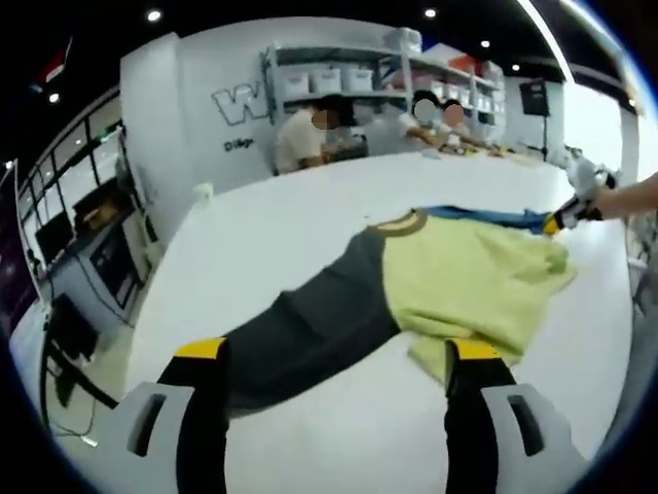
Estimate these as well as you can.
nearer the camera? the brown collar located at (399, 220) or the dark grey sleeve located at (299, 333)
dark grey sleeve
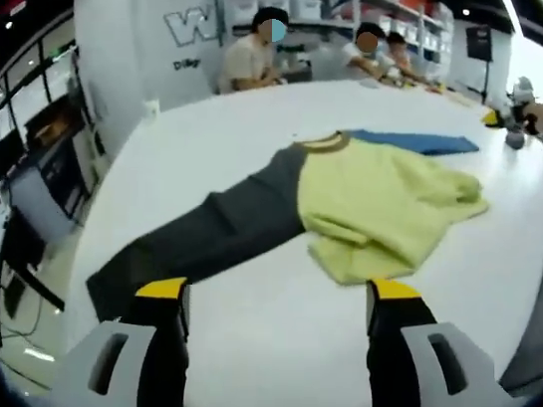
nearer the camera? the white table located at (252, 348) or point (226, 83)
white table located at (252, 348)
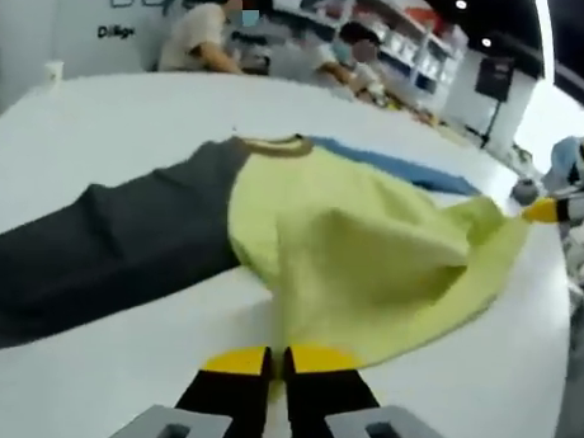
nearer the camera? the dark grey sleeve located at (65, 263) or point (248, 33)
dark grey sleeve located at (65, 263)
